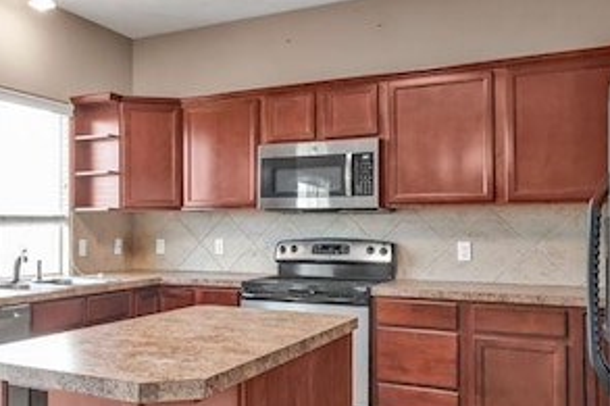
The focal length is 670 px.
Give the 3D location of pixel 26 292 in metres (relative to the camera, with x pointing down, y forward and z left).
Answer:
(0.45, 3.12, 1.39)

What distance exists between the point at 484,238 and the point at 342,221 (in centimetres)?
85

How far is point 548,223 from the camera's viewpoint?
4.15 meters

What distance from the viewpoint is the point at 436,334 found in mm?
3713

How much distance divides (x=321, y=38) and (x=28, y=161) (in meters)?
2.15

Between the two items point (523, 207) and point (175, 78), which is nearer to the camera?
point (523, 207)

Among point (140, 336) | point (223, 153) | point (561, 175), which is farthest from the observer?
point (223, 153)

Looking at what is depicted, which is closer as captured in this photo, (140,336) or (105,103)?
(140,336)

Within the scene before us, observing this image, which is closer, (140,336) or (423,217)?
(140,336)

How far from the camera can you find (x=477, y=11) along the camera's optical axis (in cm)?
433

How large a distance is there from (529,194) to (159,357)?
274 cm

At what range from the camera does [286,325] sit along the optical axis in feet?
7.05

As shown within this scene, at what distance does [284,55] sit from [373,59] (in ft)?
2.08

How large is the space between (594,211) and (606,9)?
199 cm

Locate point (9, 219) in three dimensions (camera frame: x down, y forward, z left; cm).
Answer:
(10, 391, 185)

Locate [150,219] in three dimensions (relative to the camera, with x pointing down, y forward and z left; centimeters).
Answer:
(13, 506, 120)

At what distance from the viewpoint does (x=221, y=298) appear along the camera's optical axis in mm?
4136

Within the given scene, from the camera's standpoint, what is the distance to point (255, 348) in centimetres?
174

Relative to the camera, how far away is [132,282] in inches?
157

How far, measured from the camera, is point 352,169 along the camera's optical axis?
414 centimetres

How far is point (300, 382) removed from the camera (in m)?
1.96

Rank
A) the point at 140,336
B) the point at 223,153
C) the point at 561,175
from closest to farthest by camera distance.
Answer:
the point at 140,336 < the point at 561,175 < the point at 223,153

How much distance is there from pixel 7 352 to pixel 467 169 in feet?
9.66
